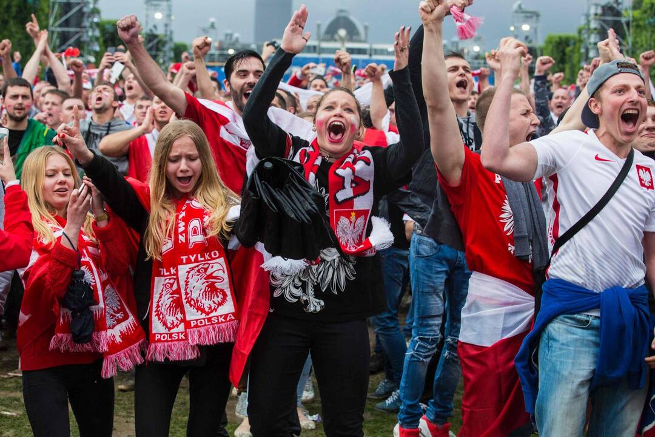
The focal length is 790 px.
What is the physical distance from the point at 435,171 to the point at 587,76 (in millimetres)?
3511

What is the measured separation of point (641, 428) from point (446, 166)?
1440 millimetres

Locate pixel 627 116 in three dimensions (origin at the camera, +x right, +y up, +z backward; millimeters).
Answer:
(1268, 432, -3328)

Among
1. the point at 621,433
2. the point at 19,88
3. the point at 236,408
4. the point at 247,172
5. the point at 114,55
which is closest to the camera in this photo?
the point at 621,433

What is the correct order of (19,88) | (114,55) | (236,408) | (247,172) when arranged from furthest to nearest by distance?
1. (114,55)
2. (19,88)
3. (236,408)
4. (247,172)

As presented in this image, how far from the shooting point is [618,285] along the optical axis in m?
3.27

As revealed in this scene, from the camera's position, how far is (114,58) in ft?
28.5

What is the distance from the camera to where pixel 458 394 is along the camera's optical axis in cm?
604

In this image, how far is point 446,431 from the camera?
16.1ft

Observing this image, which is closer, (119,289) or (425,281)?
(119,289)

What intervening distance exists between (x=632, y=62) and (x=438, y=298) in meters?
1.92

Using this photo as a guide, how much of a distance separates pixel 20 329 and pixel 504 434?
2.39 m

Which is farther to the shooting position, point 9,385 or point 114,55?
point 114,55

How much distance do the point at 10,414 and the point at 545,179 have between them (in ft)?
12.9

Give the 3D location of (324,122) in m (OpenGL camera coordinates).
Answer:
(-0.01, 0.47, -3.89)

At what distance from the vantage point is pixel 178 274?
372 cm

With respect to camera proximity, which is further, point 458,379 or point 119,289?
point 458,379

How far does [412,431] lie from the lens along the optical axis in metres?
4.78

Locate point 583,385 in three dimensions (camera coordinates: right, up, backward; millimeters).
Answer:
(1058, -688, -3252)

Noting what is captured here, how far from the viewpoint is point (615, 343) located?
10.5ft

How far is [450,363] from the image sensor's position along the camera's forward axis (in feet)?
15.9

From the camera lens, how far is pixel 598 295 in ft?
10.6

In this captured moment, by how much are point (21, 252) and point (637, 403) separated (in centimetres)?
272
